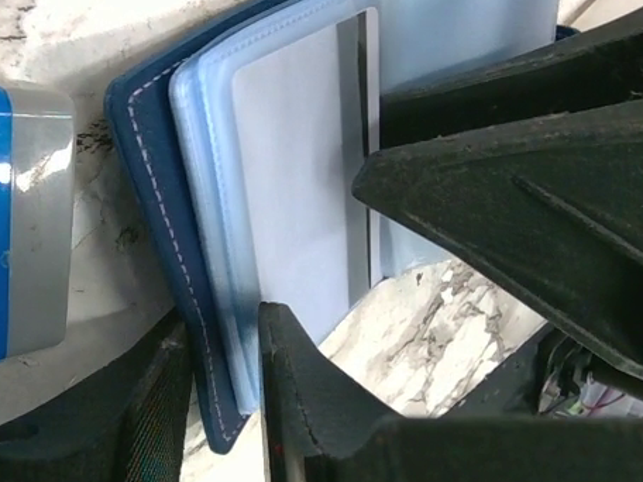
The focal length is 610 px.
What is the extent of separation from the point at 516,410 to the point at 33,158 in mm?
382

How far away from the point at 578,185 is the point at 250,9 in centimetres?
8.0

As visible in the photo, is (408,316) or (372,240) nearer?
(372,240)

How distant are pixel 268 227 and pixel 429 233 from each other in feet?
0.128

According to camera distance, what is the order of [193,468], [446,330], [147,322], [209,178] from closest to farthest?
[209,178] → [147,322] → [193,468] → [446,330]

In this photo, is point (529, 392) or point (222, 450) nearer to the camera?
point (222, 450)

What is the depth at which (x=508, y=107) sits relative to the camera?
16.7cm

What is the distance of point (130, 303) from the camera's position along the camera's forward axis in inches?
5.29

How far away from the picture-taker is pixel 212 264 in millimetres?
129

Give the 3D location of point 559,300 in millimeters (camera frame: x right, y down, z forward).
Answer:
(55, 14, 149)

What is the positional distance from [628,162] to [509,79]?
0.043 m

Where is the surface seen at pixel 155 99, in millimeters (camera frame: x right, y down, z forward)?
(-30, -26, 109)

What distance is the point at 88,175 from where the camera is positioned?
11.6 cm

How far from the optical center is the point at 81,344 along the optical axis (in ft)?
0.416

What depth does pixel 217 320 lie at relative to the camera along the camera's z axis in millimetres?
138

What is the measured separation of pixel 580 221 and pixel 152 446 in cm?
10.3

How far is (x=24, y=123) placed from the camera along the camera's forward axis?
0.269 feet

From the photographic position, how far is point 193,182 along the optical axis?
11.8cm

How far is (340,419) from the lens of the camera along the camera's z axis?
0.078m

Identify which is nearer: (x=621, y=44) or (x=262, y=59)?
(x=262, y=59)

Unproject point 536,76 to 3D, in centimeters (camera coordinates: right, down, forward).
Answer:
(5.4, -4.2, 16.2)

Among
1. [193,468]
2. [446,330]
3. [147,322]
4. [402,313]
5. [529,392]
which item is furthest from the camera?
[529,392]

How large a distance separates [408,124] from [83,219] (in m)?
0.093
